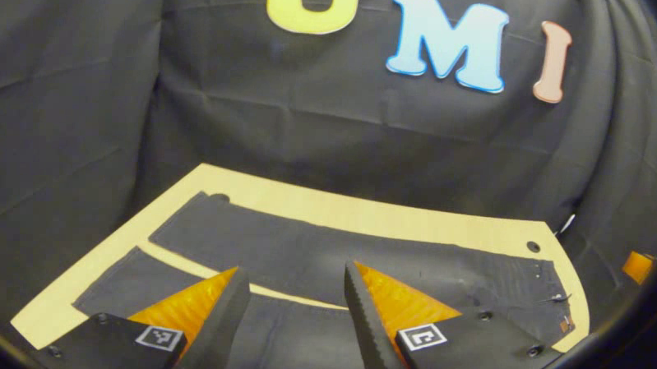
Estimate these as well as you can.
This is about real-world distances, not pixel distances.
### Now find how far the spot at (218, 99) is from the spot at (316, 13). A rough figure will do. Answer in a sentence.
The 3D distance between the spot at (316, 13) and the spot at (218, 99) comes to 0.55 m.

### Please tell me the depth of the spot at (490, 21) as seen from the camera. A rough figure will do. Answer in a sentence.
The spot at (490, 21) appears at a camera distance of 0.64 m.

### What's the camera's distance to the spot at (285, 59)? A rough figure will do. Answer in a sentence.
Measured from the camera, the spot at (285, 59) is 0.83 m away.

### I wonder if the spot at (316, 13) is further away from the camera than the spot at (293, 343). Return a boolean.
True

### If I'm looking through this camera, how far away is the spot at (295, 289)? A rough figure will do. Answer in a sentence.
From where the picture was taken, the spot at (295, 289) is about 0.43 m away.

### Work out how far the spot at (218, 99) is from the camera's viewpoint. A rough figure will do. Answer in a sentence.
The scene depth at the spot at (218, 99) is 0.94 m.

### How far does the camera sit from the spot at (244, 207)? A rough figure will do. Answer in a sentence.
The spot at (244, 207) sits 0.60 m from the camera.

